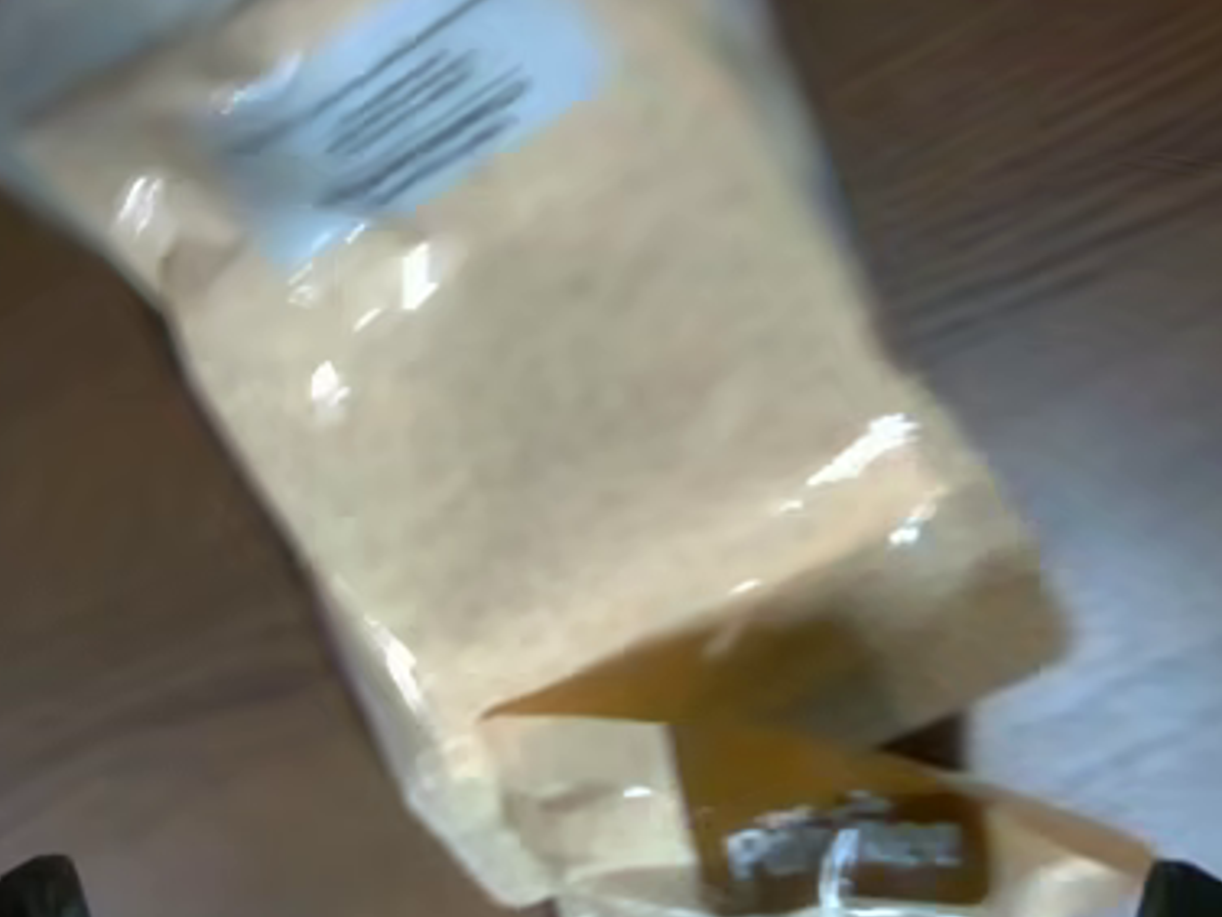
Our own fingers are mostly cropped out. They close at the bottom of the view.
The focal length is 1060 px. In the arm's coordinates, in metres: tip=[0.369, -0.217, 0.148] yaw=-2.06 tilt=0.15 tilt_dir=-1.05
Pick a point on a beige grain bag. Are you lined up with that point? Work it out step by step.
Beige grain bag: pixel (557, 369)
Where the gripper would land: (565, 506)
Error right in the image ~ -0.001 m
Error up in the image ~ 0.028 m
Image right, in the arm's axes = (cos(yaw), sin(yaw)) = (cos(-2.06), sin(-2.06)) = (-0.470, -0.883)
Image up, in the arm's axes = (-sin(yaw), cos(yaw)) = (0.883, -0.470)
Move = error right * image right + error up * image up = -0.001 * (-0.470, -0.883) + 0.028 * (0.883, -0.470) = (0.025, -0.012) m
Goal = tip + move = (0.369, -0.217) + (0.025, -0.012) = (0.394, -0.229) m
Distance to move = sqrt(0.025**2 + (-0.012)**2) = 0.028 m
Lined up (within 0.02 m)? 0.028 >= 0.02, so no
